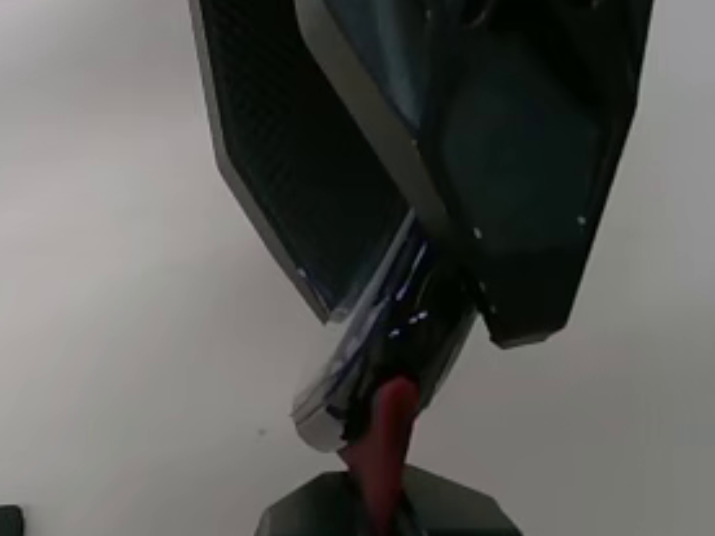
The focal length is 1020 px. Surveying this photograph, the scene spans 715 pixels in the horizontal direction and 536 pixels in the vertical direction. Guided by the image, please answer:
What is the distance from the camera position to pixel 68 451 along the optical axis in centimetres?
20.8

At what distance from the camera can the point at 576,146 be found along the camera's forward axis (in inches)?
3.27

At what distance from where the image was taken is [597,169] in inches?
3.30

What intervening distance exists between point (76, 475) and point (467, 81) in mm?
151

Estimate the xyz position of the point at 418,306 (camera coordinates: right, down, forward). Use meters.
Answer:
(0.005, 0.004, 0.090)

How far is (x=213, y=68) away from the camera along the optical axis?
12.8cm

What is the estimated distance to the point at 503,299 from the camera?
0.08m

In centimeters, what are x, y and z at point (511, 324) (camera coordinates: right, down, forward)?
(1.3, 0.5, 8.6)

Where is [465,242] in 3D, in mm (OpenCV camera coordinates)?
(8, -2, 80)

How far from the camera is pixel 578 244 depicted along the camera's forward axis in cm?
8.3

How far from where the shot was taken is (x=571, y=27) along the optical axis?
0.09 meters

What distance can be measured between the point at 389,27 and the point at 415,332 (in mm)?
25

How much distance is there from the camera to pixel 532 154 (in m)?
0.08

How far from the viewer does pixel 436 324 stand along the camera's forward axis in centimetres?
9.0
